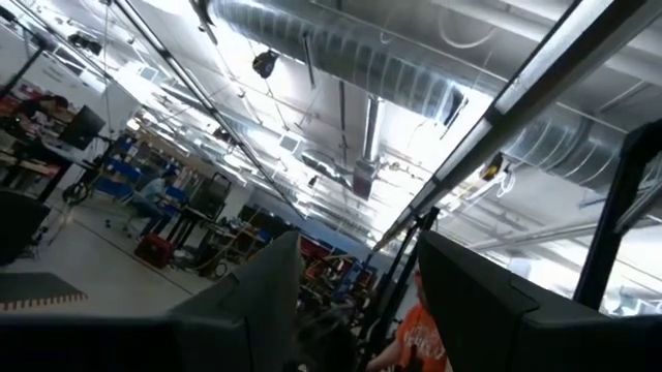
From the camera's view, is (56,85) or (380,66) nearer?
(380,66)

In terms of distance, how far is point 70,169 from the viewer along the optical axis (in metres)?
3.873

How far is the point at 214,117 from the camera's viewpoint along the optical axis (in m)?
5.440

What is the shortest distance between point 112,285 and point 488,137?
4.049 metres

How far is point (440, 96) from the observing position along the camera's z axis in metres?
2.308

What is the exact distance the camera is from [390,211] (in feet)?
18.100

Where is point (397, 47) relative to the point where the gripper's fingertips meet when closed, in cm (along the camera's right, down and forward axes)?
(42.3, -97.6, 213.8)

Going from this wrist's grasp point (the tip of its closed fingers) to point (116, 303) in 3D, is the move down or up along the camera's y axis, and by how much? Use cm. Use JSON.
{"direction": "down", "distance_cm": 114.4}

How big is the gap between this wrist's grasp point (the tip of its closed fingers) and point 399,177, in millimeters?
4665

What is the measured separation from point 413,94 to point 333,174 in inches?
126.34

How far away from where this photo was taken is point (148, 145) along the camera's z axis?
5.346 metres

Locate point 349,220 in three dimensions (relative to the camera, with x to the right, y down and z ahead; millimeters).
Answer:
(262, 528, 5603)

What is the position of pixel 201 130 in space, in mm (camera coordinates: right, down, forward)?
(-2157, -952, 5451)

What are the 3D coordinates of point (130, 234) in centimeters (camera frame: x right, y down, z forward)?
(-318.5, 70.9, 522.8)

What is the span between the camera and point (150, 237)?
5226mm

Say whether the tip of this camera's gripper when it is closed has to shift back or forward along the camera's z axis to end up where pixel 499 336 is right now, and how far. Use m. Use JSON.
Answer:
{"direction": "back", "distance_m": 0.045}

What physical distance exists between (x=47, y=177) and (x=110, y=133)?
1.422 m

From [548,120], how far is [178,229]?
5.120m

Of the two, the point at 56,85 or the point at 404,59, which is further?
the point at 56,85

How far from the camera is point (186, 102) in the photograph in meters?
5.372

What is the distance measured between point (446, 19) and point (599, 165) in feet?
4.493

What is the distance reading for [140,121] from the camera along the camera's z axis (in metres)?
5.257

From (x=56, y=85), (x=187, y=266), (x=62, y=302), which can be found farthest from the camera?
(x=187, y=266)

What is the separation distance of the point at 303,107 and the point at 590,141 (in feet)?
10.254

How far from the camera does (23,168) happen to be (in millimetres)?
3294

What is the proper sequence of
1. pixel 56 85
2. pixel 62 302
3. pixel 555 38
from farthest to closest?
pixel 56 85, pixel 62 302, pixel 555 38

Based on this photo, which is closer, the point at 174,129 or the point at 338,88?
the point at 338,88
